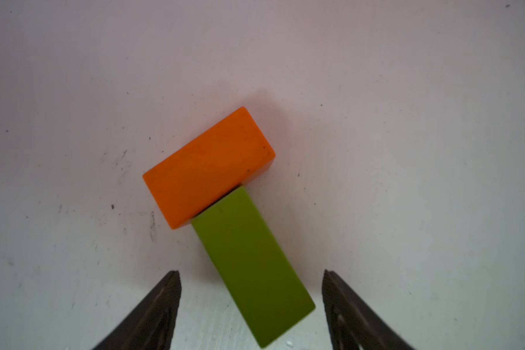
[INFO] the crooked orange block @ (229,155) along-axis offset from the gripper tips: 1.1in.
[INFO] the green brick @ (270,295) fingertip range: 0.5in.
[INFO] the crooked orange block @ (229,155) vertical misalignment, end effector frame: Up by 2.0in.
